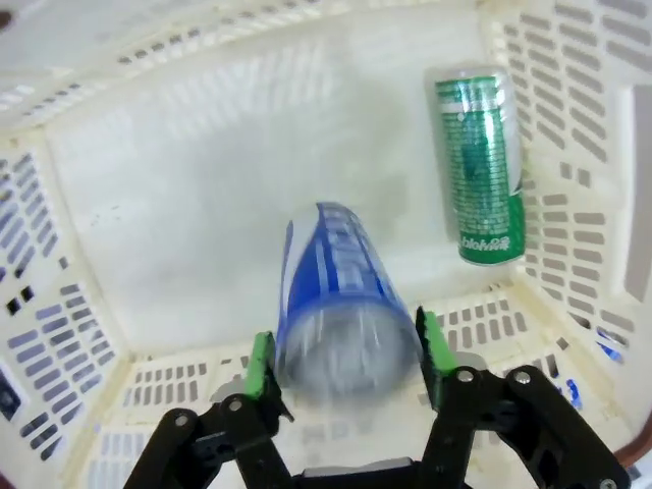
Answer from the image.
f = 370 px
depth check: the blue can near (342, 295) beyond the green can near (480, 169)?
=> nope
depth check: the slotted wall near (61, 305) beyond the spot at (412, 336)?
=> yep
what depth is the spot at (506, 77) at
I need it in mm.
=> 199 mm.
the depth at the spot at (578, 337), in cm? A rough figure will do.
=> 20 cm from the camera.
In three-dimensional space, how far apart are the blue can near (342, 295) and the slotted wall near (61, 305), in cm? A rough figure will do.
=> Just about 25 cm.
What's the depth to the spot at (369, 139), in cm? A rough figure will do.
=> 25 cm or so.
